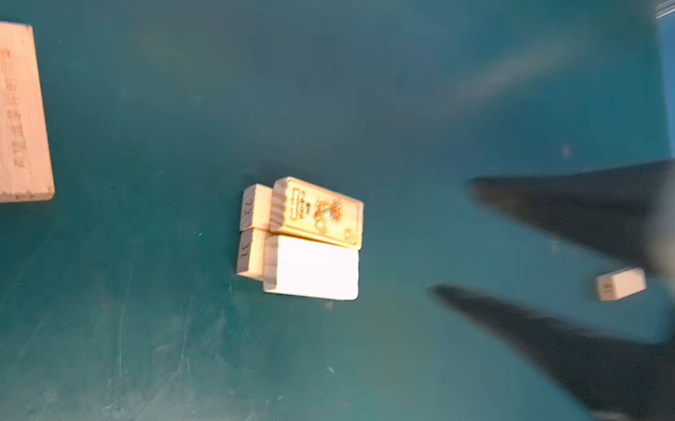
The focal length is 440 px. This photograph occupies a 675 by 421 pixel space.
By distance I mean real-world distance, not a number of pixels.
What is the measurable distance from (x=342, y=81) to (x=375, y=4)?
0.078 meters

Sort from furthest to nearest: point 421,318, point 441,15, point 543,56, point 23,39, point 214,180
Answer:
point 543,56
point 441,15
point 421,318
point 214,180
point 23,39

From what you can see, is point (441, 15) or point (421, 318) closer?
point (421, 318)

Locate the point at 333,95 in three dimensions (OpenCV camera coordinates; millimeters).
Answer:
(-7, -74, 330)

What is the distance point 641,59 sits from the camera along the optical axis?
28.81 inches

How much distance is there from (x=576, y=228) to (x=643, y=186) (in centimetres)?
2.0

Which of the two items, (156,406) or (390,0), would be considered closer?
(156,406)

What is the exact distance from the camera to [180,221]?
23.1 centimetres

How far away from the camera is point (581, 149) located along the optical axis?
1.886ft

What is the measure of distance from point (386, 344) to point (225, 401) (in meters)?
0.134

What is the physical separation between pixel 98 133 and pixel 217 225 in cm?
8.1

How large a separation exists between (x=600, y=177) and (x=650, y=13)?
73.3cm

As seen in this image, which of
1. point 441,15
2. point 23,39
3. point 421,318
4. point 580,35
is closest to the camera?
point 23,39

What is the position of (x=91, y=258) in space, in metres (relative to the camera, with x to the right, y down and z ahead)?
(-0.122, 0.022, 0.193)

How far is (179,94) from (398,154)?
0.183 meters

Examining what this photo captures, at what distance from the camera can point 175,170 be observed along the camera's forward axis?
0.235 meters

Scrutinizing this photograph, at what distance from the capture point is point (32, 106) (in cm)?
17.6

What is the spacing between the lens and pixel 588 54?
626mm

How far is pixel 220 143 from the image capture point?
0.259 meters

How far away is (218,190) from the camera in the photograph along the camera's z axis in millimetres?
252

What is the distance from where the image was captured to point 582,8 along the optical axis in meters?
0.632

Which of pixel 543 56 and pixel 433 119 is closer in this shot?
pixel 433 119

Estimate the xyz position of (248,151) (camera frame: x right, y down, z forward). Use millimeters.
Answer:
(-57, -33, 272)
